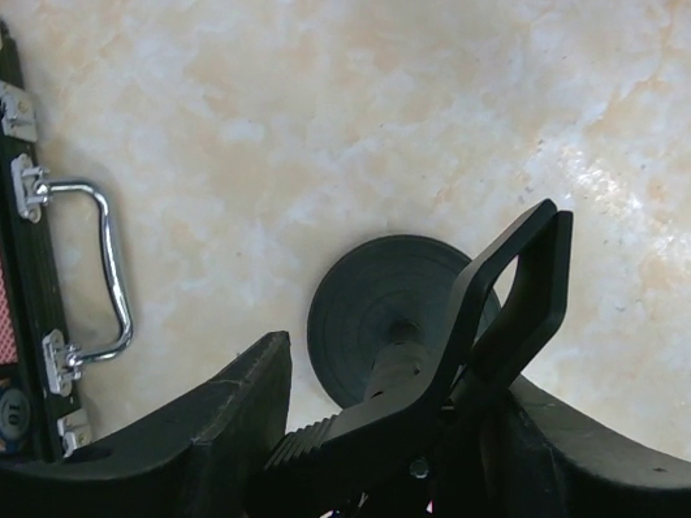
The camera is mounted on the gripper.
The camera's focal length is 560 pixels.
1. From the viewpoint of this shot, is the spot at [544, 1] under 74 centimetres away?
Yes
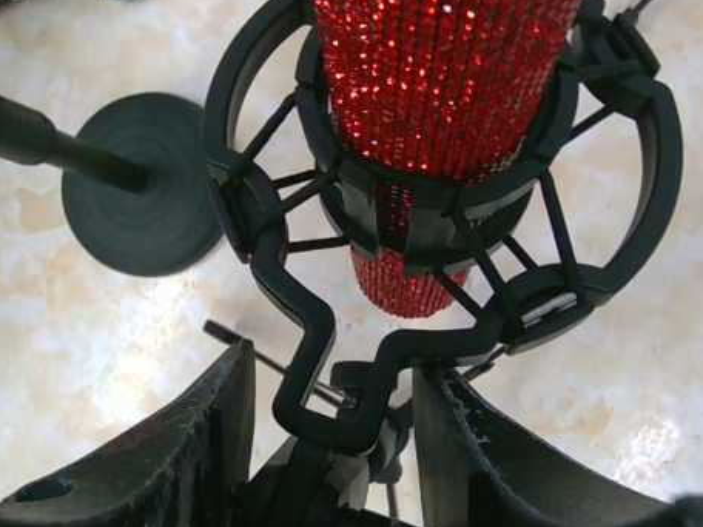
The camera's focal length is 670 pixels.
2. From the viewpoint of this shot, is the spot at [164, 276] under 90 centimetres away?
Yes
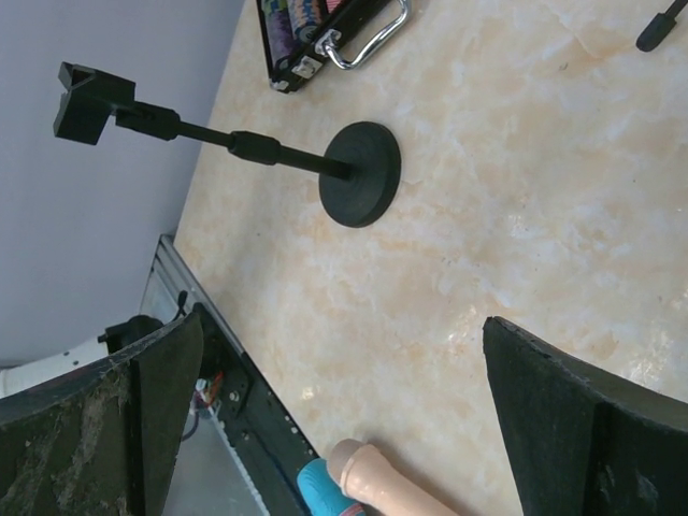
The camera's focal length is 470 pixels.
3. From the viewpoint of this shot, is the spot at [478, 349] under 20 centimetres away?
No
